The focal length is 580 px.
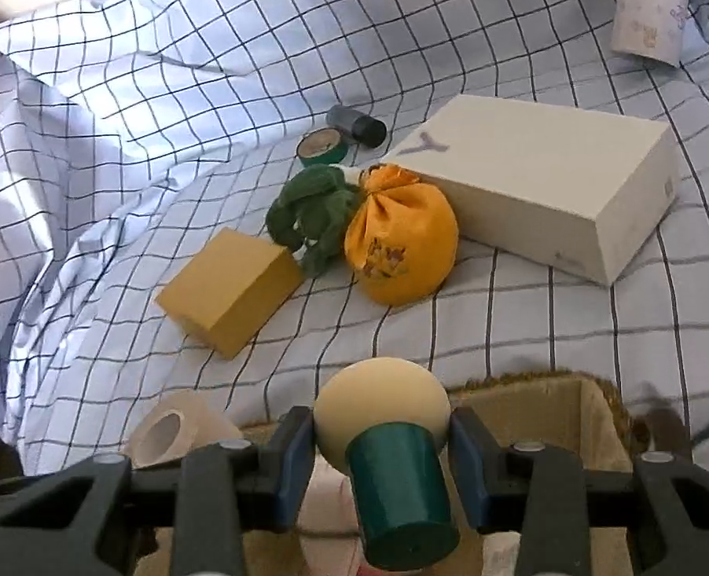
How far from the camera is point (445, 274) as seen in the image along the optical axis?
339 millimetres

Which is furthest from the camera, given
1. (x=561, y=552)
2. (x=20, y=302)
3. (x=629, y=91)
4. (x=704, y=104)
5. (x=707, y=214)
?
(x=20, y=302)

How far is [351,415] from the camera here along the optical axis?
0.425 ft

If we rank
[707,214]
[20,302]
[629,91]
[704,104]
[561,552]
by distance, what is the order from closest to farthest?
[561,552]
[707,214]
[704,104]
[629,91]
[20,302]

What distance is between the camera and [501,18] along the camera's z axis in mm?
512

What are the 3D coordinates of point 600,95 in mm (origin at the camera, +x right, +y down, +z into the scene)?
(201, -158, 433)

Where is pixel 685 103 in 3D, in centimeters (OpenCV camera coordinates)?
(24.0, -13.5, 36.4)

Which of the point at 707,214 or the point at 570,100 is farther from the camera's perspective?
the point at 570,100

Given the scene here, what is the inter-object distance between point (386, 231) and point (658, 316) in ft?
0.52

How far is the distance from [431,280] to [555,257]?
0.238 feet

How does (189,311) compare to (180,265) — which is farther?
(180,265)

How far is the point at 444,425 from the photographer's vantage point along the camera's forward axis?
12.9 cm

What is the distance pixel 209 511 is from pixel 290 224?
1.135 feet

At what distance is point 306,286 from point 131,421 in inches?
6.45

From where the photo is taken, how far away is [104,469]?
81mm

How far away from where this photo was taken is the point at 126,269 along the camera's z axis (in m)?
0.53

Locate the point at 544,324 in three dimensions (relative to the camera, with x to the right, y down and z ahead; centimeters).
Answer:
(9.9, 1.9, 29.5)

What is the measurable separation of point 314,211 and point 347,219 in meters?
0.03

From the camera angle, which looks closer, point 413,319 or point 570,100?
point 413,319

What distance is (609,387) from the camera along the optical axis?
0.24 m

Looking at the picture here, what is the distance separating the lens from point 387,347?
0.33 metres

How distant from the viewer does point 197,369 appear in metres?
0.40

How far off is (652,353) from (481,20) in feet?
1.27
